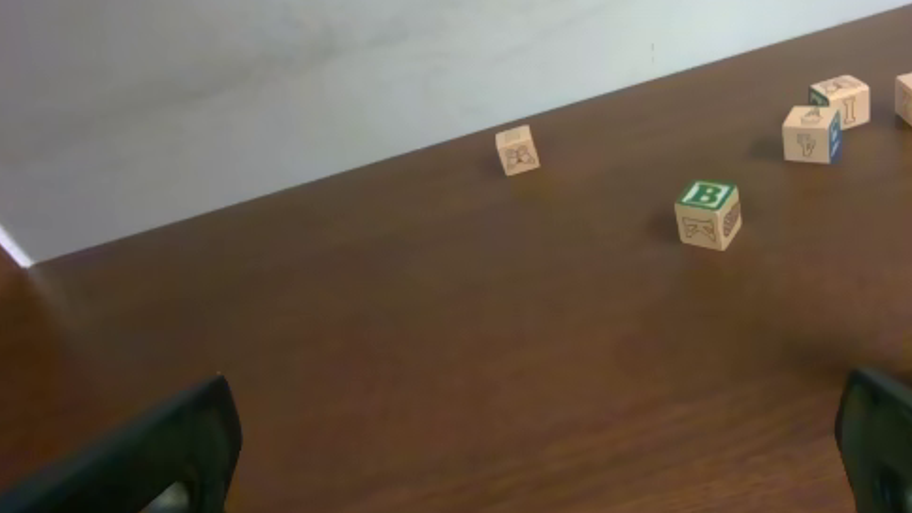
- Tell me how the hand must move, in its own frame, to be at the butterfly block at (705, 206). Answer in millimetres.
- right 99 millimetres; down 101 millimetres; forward 258 millimetres
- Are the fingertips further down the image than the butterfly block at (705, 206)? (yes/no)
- yes
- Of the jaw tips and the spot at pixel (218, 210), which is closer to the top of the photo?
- the spot at pixel (218, 210)
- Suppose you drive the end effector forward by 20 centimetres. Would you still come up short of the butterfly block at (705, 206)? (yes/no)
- yes
